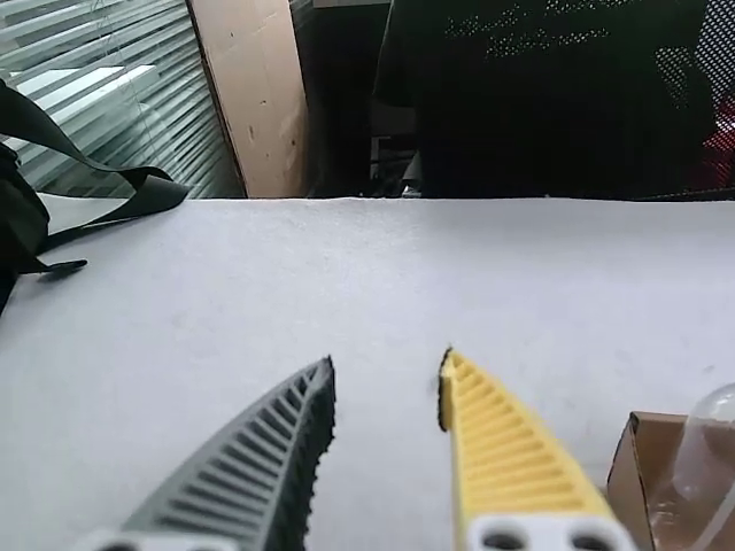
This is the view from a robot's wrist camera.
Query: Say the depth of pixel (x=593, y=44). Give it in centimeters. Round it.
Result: 45cm
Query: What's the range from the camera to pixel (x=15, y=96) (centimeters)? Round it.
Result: 44cm
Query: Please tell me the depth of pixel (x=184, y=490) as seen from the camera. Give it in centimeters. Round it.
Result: 9cm
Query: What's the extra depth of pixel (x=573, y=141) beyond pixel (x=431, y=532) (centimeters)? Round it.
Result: 29cm
